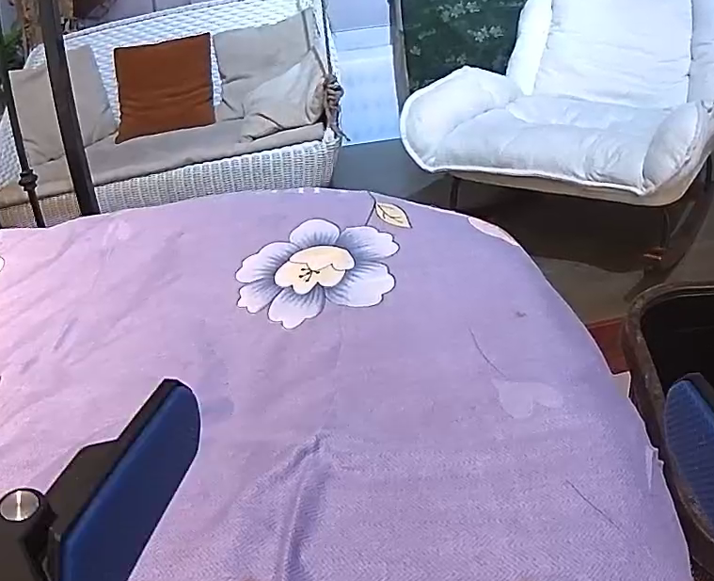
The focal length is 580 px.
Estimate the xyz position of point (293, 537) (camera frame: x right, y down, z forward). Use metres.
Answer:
(-0.031, 0.110, 0.242)

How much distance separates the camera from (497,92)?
4.954 ft

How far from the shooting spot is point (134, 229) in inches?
22.85

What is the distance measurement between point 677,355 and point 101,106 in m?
1.958

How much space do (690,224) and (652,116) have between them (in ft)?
1.169

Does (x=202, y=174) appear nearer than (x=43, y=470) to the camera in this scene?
No

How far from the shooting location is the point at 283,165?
1478 mm

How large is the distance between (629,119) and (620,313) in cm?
52.0

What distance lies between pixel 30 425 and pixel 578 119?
136.7cm

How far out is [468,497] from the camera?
24.7 centimetres

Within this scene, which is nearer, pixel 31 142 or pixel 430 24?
pixel 31 142

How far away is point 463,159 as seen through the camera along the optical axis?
4.383 feet

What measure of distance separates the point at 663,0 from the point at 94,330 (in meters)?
1.897

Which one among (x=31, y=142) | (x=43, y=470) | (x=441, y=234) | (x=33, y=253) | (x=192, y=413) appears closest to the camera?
(x=192, y=413)

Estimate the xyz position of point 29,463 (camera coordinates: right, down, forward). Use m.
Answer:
(-0.205, 0.111, 0.309)

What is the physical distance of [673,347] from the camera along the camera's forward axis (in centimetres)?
44.3

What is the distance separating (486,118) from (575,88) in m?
0.510

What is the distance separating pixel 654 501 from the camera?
0.222 meters

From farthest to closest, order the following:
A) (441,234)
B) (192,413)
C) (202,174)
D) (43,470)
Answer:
(202,174), (441,234), (43,470), (192,413)

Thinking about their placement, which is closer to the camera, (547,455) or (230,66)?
(547,455)

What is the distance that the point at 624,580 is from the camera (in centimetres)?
19.2

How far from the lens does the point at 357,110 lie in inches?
103.07

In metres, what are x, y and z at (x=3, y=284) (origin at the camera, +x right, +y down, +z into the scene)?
(-0.375, 0.005, 0.531)
